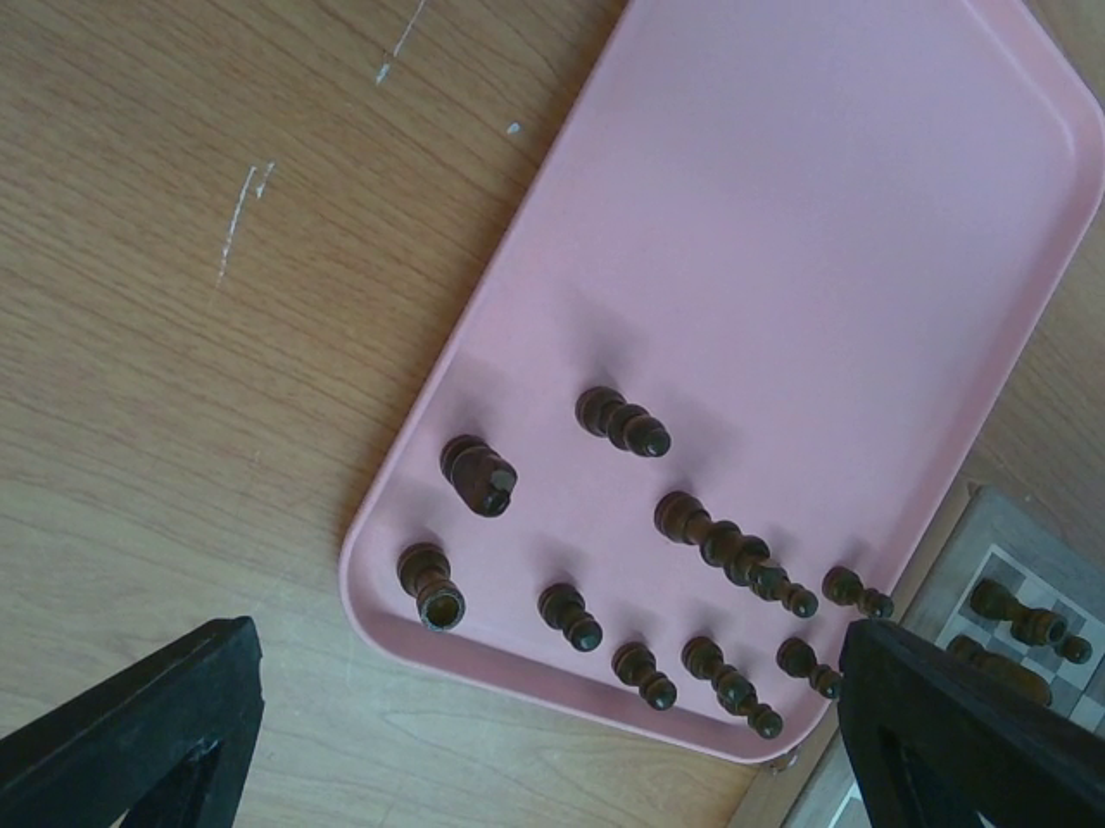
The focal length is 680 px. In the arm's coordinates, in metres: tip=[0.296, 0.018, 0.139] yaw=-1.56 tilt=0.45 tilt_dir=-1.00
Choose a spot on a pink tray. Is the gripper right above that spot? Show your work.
Pink tray: at (800, 225)
Spot straight below the gripper: (404, 463)
Gap right in the picture ≈ 0.148 m
Gap up in the picture ≈ 0.072 m
Picture right, in the arm's axes = (cos(yaw), sin(yaw)) = (cos(-1.56), sin(-1.56)) = (0.011, -1.000)
Picture up, in the arm's axes = (-sin(yaw), cos(yaw)) = (1.000, 0.011)
Move = gap right × picture right + gap up × picture up = 0.148 × (0.011, -1.000) + 0.072 × (1.000, 0.011) = (0.074, -0.147) m
Goal = tip + move = (0.296, 0.018) + (0.074, -0.147) = (0.370, -0.129) m
Length of the move = √(0.074² + (-0.147)²) = 0.165 m
Lined up (within 0.02 m)? 0.165 ≥ 0.02, so no
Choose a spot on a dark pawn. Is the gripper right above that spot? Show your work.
Dark pawn: at (605, 413)
Spot straight below the gripper: (404, 463)
Gap right in the picture ≈ 0.063 m
Gap up in the picture ≈ 0.010 m
Picture right, in the arm's axes = (cos(yaw), sin(yaw)) = (cos(-1.56), sin(-1.56)) = (0.011, -1.000)
Picture up, in the arm's axes = (-sin(yaw), cos(yaw)) = (1.000, 0.011)
Move = gap right × picture right + gap up × picture up = 0.063 × (0.011, -1.000) + 0.010 × (1.000, 0.011) = (0.011, -0.063) m
Goal = tip + move = (0.296, 0.018) + (0.011, -0.063) = (0.307, -0.045) m
Length of the move = √(0.011² + (-0.063)²) = 0.064 m
Lined up (within 0.02 m)? 0.064 ≥ 0.02, so no
